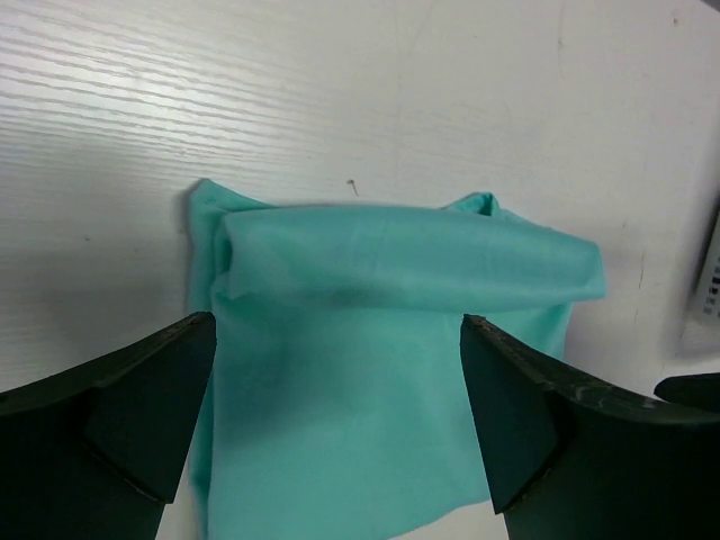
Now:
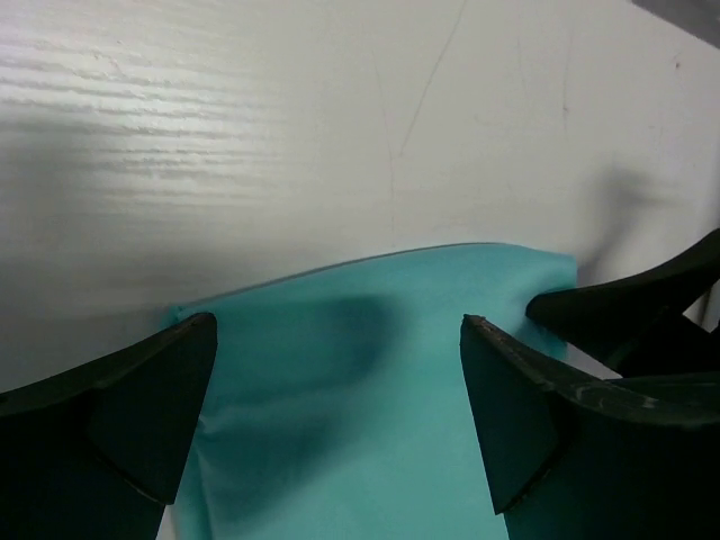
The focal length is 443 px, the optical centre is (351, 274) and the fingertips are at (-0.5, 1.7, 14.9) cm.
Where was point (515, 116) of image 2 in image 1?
[512, 42]
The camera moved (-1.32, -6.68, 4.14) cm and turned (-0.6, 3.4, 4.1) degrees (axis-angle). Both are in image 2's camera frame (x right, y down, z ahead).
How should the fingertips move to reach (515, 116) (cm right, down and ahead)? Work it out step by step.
Match in image 1: (512, 42)
Lens distortion: small
With the camera's turn undone = (512, 42) rotated by (0.6, -3.4, -4.1) degrees = (467, 31)
Shift in y = 31 − 116 = -85 px
Pixels from centre = 31 − 274 = -243 px
Depth = (focal length × move down − pixels from centre × move ahead) ÷ shift = (443 × (-6.68) − (-243) × 4.14) ÷ (-85) = (-2959.24 − (-1006.02)) ÷ (-85) = -1953.22 ÷ (-85) = 23.0 cm
Right of the camera = (x − centre x) × depth ÷ focal length = (515 − 351) × 23.0 ÷ 443 = 8.5 cm
Down from the camera = (y − centre y) × depth ÷ focal length = (116 − 274) × 23.0 ÷ 443 = -8.2 cm
Offset = (right, down, depth) − fingertips = (8.5, -8.2, 23.0) − (-0.5, 1.7, 14.9) = (9.0, -9.9, 8.1) cm
Between the fingers? no
